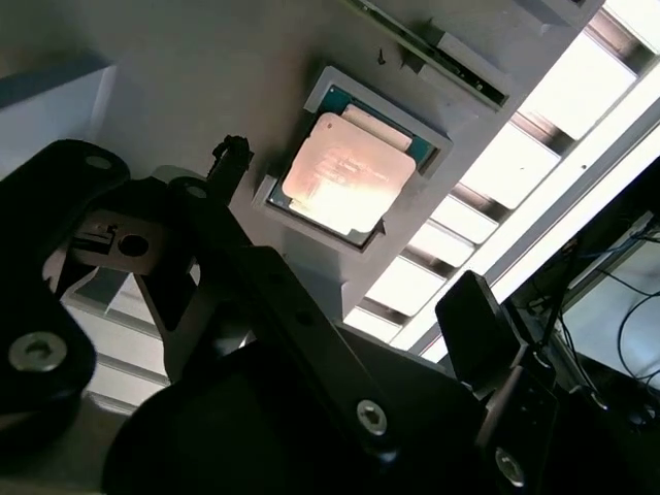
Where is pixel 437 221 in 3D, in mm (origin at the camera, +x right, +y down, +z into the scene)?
(53, -11, 197)

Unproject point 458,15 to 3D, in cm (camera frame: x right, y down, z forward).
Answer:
(4.6, -8.0, 14.2)

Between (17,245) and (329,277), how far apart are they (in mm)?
149

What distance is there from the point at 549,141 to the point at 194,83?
0.15m

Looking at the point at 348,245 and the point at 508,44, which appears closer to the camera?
the point at 508,44

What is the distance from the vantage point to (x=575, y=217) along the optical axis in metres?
0.20

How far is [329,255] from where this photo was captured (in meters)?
0.20

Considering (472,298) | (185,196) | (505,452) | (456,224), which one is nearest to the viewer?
(505,452)

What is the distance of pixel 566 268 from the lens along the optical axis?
1.04 m

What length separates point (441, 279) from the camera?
21.8 centimetres

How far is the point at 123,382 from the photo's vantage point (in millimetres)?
261

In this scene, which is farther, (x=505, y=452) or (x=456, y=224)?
(x=456, y=224)

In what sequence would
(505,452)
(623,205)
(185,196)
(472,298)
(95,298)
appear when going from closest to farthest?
(505,452), (185,196), (472,298), (95,298), (623,205)

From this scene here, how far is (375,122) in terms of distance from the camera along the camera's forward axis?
151mm

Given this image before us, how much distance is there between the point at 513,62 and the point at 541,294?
1.22 metres

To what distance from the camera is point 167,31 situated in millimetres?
145

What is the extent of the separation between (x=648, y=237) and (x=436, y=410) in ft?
4.05

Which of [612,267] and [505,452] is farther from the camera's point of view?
[612,267]

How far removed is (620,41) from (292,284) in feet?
0.53

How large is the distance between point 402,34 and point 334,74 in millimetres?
26

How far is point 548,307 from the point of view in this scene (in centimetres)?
123.6

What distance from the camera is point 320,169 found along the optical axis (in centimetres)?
15.8

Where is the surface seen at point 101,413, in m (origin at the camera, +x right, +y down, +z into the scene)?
(-0.034, 0.025, 0.061)
